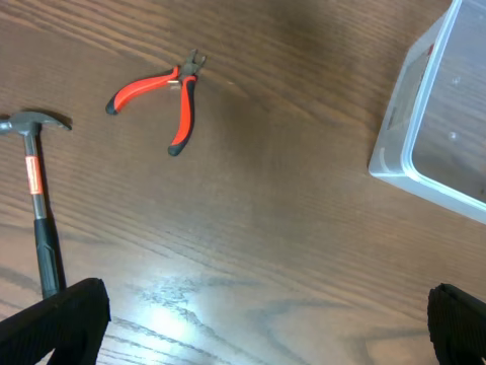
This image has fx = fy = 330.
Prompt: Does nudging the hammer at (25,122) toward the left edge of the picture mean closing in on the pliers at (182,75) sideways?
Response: no

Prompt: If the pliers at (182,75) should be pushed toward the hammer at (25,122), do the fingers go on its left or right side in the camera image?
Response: right

